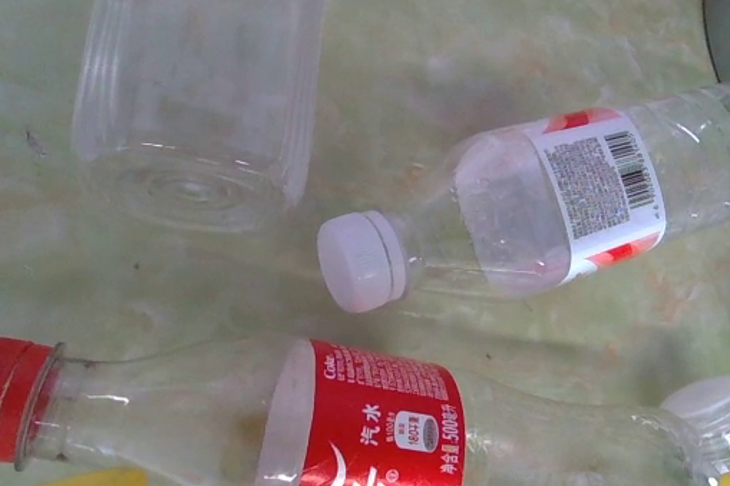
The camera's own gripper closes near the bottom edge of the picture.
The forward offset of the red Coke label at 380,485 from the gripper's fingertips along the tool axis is 35 mm.
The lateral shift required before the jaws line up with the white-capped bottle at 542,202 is 36 mm right.
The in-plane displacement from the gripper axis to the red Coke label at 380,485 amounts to 13 mm left and 45 mm down.
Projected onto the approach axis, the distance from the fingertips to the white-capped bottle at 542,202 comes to 108 mm.
